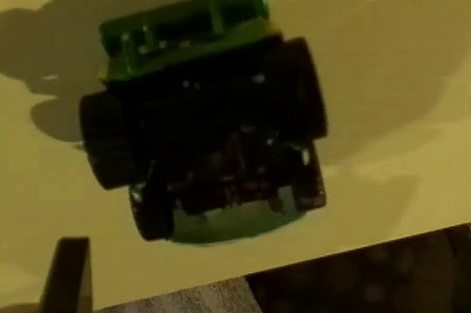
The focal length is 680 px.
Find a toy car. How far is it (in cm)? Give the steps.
Location: (205, 118)
Edges: (84, 147), (319, 86)
Size in pixels = sqrt((319 - 84)^2 + (147 - 86)^2) = 243 px
True size ≈ 6.5 cm
Distance = focal length * true size / size in pixels = 680 * 6.5 / 243 = 18.2 cm
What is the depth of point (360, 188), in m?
0.293
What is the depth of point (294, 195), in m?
0.201
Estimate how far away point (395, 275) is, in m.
1.969
